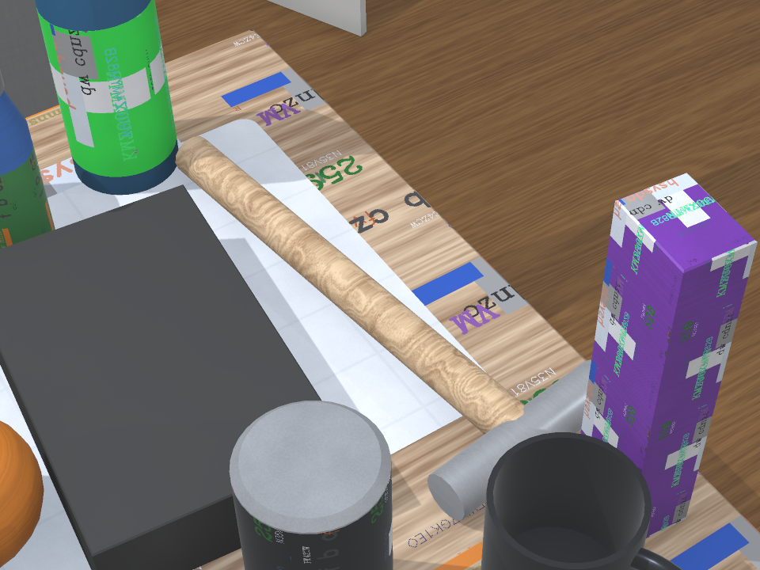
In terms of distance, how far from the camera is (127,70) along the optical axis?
78.2 cm

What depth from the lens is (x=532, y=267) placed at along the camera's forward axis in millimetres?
1693

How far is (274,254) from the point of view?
808 millimetres

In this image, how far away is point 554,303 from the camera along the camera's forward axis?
65.01 inches

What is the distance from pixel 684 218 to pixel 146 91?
37.2cm

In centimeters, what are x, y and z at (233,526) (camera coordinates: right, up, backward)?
(-6.9, -11.5, -65.4)

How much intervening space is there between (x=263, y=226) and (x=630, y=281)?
288mm

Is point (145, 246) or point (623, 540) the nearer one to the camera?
point (623, 540)

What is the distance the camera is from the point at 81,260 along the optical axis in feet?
2.435

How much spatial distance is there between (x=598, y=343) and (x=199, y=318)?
0.215 metres

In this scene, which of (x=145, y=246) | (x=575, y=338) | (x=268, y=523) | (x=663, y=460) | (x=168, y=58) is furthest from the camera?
(x=168, y=58)

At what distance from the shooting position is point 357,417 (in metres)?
0.571

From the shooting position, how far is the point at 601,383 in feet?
2.053

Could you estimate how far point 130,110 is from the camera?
0.801 m

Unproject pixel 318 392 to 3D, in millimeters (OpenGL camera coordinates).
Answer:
(-33, -57, -736)

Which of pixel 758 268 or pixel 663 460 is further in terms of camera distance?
pixel 758 268

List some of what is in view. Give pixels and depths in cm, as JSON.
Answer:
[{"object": "box", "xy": [666, 334], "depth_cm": 55.5}]

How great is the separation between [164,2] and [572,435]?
5.267 ft
